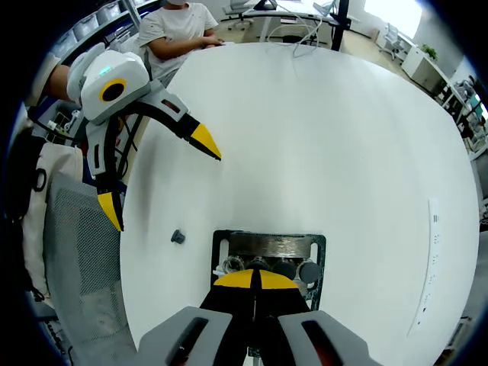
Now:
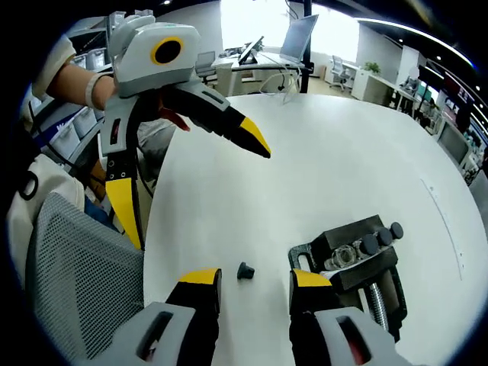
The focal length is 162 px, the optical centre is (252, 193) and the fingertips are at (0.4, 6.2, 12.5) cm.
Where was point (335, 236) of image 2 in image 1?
[239, 243]
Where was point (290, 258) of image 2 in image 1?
[213, 239]
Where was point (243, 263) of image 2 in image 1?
[177, 231]
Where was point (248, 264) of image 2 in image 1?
[181, 231]
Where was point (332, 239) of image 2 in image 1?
[235, 244]
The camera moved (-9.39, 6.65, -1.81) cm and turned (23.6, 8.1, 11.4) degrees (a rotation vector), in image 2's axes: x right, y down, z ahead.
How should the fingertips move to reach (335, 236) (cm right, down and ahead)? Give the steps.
Match in image 1: (239, 243)
Lens distortion: too large to triangulate
Depth by eye ~ 13.3 cm
Right of the camera ~ 7.8 cm
Down from the camera ~ 4.0 cm
From the fingertips = (right, down, depth) - fingertips = (7.8, 4.0, 13.3) - (0.4, 6.2, 12.5) = (7.4, -2.2, 0.8) cm
Between the fingers? no
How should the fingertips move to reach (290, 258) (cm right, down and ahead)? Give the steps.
Match in image 1: (213, 239)
Lens distortion: small
Corrected for the turn = (213, 239) rotated by (-23.6, -8.1, -11.4) degrees = (195, 344)
Parallax in x = 195 - 290 = -95 px
Pixels from centre = 195 - 252 = -57 px
Depth = (focal length * move right - pixels from centre * move ahead) / parallax = (162 * (-9.39) - (-57) * (-1.81)) / (-95) = (-1521.18 - 103.17) / (-95) = -1624.35 / (-95) = 17.1 cm
Right of the camera ~ 4.4 cm
Down from the camera ~ 7.5 cm
From the fingertips = (right, down, depth) - fingertips = (4.4, 7.5, 17.1) - (0.4, 6.2, 12.5) = (4.0, 1.3, 4.6) cm
Between the fingers? no
